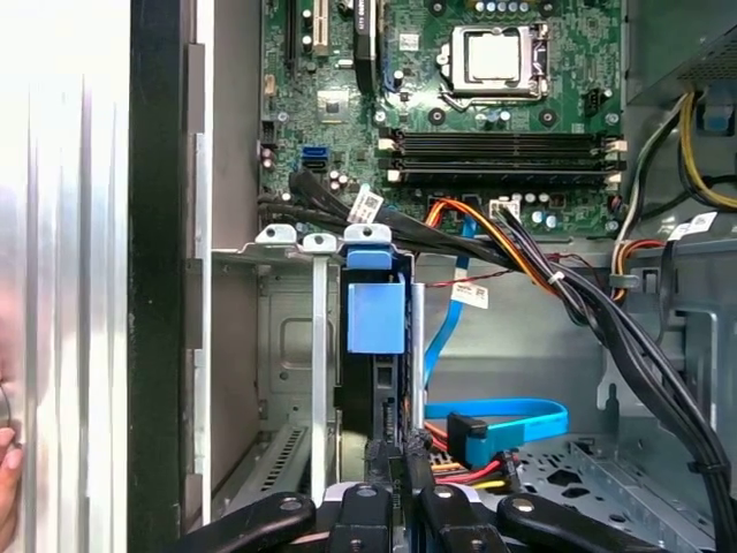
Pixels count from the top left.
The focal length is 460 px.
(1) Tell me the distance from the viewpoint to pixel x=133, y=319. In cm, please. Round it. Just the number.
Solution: 15
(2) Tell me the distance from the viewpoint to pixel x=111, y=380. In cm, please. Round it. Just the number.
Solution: 33
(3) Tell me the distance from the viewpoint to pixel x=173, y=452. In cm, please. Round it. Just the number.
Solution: 16
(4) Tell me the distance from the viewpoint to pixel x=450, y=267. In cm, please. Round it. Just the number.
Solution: 32
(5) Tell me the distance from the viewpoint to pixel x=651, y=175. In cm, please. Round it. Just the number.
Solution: 31
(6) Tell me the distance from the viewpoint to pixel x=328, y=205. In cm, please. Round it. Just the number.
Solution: 25
